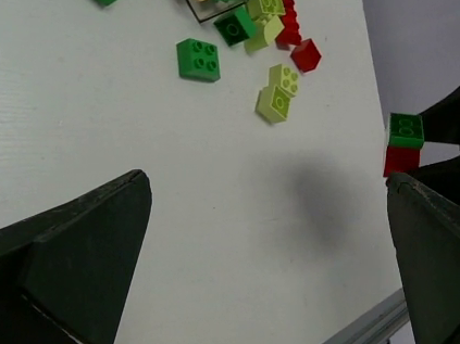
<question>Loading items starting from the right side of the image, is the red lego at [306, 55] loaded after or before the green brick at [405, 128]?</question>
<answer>after</answer>
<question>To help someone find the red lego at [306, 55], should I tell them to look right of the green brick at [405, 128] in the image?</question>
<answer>no</answer>
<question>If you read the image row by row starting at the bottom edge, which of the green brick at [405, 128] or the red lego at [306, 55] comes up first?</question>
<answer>the green brick</answer>
